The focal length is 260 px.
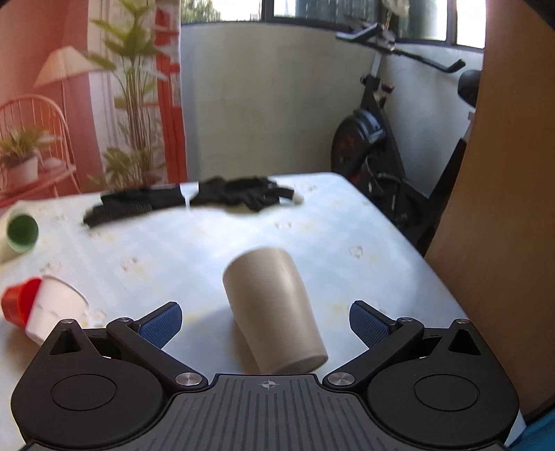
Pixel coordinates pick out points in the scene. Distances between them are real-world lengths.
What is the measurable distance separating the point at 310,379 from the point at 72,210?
55.7 cm

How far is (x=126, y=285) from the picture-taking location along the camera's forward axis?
280mm

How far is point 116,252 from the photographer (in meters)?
0.328

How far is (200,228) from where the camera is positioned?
37.5 cm

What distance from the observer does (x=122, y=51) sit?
0.658m

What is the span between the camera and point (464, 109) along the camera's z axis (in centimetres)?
68.1

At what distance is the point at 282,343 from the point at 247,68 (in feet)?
4.400

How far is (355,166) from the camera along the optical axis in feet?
3.544

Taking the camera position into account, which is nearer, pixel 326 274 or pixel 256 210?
pixel 326 274

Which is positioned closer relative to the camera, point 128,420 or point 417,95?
point 128,420

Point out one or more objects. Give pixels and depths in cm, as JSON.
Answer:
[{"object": "table", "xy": [347, 222], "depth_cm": 39.9}, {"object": "beige cup", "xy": [274, 309], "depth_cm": 19.5}, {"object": "white cup", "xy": [55, 314], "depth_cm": 18.1}]

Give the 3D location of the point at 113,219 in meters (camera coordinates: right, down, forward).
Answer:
(-0.266, -0.039, 0.396)

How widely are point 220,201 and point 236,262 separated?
22.9cm

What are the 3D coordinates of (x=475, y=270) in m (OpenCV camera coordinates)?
(0.268, 0.036, 0.251)

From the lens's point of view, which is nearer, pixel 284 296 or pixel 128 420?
pixel 128 420

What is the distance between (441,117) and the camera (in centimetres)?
82.3

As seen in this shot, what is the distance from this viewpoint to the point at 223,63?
1.072 meters

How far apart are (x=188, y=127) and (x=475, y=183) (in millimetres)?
1309
